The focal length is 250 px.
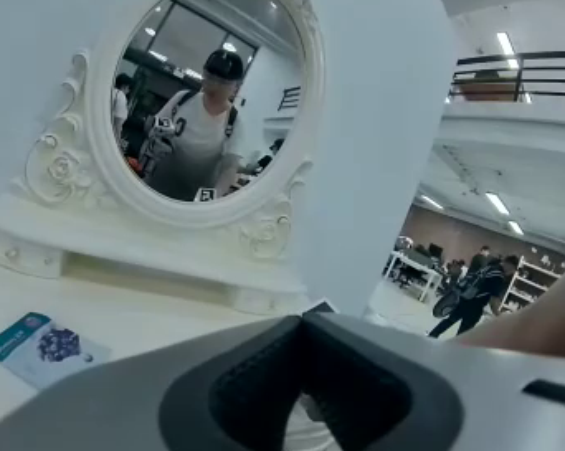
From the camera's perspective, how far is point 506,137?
1.99 m

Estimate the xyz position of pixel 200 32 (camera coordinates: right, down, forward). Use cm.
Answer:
(-20.0, -44.3, 46.6)

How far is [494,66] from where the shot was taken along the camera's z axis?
2.29 meters

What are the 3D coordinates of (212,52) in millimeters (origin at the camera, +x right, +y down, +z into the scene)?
(-174, -406, 497)

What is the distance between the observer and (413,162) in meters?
0.93

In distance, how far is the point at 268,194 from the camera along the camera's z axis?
65.5 cm

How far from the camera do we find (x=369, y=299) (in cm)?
109.4

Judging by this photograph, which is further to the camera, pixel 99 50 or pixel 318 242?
pixel 318 242

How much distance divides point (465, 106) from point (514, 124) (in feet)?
2.20

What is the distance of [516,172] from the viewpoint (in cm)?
261.6

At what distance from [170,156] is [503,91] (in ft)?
11.55

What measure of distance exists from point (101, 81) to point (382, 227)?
1.00m

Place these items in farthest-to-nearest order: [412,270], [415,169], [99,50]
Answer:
[412,270] → [415,169] → [99,50]

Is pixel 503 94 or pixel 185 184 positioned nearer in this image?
pixel 185 184

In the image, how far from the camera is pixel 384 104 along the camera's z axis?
2.437 feet

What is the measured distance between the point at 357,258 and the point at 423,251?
204.51 inches

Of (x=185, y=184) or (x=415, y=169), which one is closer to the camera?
(x=185, y=184)

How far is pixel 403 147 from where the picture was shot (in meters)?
0.87

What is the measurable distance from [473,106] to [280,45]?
300.8 centimetres

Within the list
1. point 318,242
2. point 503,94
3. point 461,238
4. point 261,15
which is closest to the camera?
point 261,15

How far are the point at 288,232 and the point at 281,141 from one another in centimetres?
26.0

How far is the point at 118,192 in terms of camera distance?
0.49 m

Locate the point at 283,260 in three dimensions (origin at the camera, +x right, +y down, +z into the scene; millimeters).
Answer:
(2, 105, 751)
